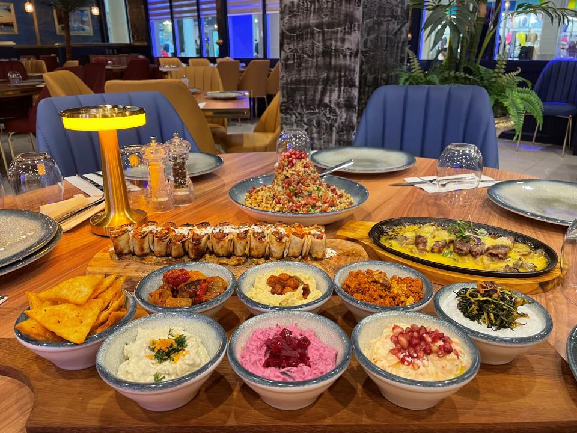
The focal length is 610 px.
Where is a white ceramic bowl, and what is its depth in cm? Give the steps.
Location: (169, 387)
Endpoints: (102, 379), (226, 340)
Span in the image = sqrt((226 - 102)^2 + (379 - 340)^2) = 130 px
True span ≈ 14.1 cm
Depth = focal length * true span / span in the image = 610 * 14.1 / 130 = 66.2 cm
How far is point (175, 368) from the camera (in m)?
0.66
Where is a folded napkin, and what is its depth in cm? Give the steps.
Location: (451, 185)
Endpoints: (404, 180), (498, 181)
Span in the image = sqrt((498 - 404)^2 + (181 - 180)^2) = 94 px
True span ≈ 18.5 cm
Depth = focal length * true span / span in the image = 610 * 18.5 / 94 = 120.1 cm
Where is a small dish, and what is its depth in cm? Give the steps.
Location: (73, 350)
Endpoints: (34, 352), (131, 319)
Span in the image = sqrt((131 - 34)^2 + (352 - 319)^2) = 102 px
True span ≈ 11.7 cm
Depth = focal length * true span / span in the image = 610 * 11.7 / 102 = 70.0 cm
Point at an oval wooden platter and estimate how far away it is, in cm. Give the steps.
Location: (445, 275)
Endpoints: (336, 235), (553, 287)
Span in the image = sqrt((553 - 336)^2 + (287 - 235)^2) = 223 px
True span ≈ 31.0 cm
Depth = focal length * true span / span in the image = 610 * 31.0 / 223 = 84.8 cm
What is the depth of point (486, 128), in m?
1.60
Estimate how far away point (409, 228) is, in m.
0.97
